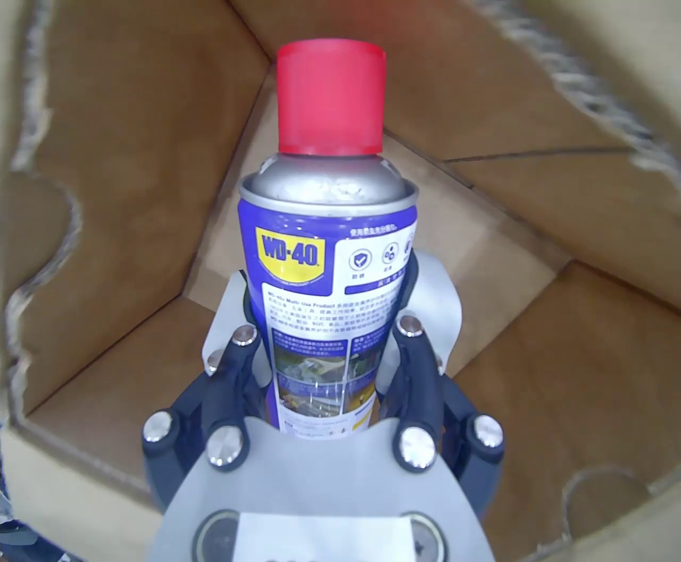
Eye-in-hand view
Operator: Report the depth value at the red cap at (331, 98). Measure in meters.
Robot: 0.065 m.
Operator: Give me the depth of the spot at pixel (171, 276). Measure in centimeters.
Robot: 20.6 cm.
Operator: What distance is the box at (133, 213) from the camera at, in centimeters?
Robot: 12.8 cm.
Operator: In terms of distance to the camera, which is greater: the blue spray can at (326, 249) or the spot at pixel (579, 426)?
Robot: The spot at pixel (579, 426).
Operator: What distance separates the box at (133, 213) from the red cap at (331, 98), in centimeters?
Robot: 12.1 cm.
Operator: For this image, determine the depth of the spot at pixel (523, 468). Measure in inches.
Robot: 6.4 in.
